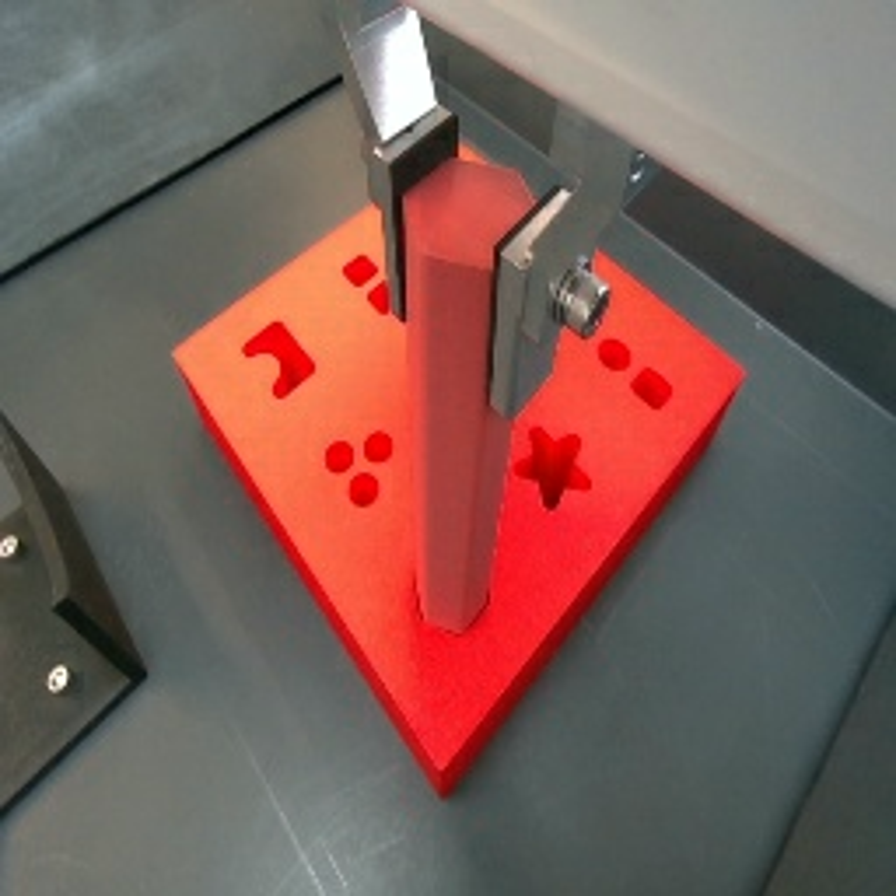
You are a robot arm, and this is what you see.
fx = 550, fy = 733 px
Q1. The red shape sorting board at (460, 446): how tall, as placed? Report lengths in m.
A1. 0.194 m.

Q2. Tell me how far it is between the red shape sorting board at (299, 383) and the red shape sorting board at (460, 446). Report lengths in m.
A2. 0.200 m.

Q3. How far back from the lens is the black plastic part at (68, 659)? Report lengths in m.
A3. 0.273 m.

